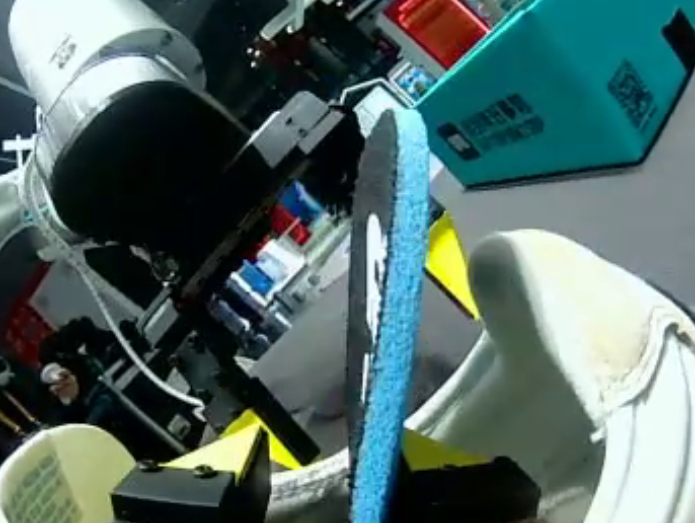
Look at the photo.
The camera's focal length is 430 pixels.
Let me know how far beyond the point at column 444, row 185 the point at column 290, row 41 sits along the viewing direction. No need to be exact.
Answer:
About 616 centimetres
Give me the depth of the point at column 59, row 177. No need to be exact.
Answer:
About 11 centimetres
How much distance separates the camera from the point at column 92, row 151? No need to be exact.
Answer:
About 12 centimetres
Depth reading at the point at column 436, row 153? No need to be exact.
Answer:
About 59 centimetres
Find the distance between the point at column 671, row 250 and the camera. No need to be exact.
Answer:
About 19 centimetres
What depth does the camera see the point at column 280, row 65 at? No need to be exact.
Answer:
About 694 centimetres
How far does the point at column 280, row 65 sit from the point at column 92, row 151? No need to be exact.
Answer:
About 770 centimetres
How much is the distance from the point at column 436, row 153 to the point at column 444, row 185? No need to be exact.
Answer:
About 16 centimetres
